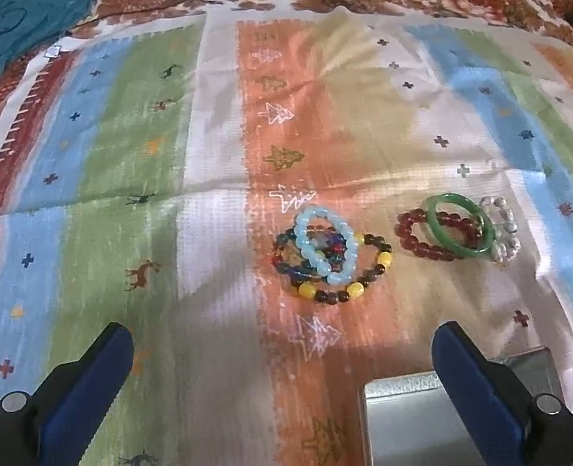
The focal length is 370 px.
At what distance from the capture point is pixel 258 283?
29.5 cm

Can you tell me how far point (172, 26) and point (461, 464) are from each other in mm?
719

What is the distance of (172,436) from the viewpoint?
21.9cm

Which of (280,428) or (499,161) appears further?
(499,161)

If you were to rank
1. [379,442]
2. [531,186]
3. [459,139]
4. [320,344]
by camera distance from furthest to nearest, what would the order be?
[459,139]
[531,186]
[320,344]
[379,442]

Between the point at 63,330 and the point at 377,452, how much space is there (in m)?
0.27

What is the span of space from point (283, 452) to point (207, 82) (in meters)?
0.43

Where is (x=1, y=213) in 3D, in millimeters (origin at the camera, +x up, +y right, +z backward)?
(20, -329, -330)

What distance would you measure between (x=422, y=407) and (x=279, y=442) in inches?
4.19

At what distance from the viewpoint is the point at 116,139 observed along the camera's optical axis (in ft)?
1.28

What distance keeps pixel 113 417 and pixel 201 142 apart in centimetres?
29.0

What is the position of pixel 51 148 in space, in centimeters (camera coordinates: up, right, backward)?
(10.7, -30.0, -39.0)

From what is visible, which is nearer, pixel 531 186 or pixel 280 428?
pixel 280 428

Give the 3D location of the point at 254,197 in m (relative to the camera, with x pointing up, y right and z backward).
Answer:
(0.033, -0.030, -0.335)

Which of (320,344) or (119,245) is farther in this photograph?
(119,245)

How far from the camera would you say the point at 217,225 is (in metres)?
0.32

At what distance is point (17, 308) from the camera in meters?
0.27

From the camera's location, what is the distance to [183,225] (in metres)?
0.32

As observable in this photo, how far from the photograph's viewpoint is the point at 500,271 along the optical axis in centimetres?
30.6

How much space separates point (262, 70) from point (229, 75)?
46mm

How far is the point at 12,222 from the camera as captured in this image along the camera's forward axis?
321mm

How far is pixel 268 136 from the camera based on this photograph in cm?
39.8

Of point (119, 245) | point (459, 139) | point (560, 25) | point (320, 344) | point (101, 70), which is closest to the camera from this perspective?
point (320, 344)
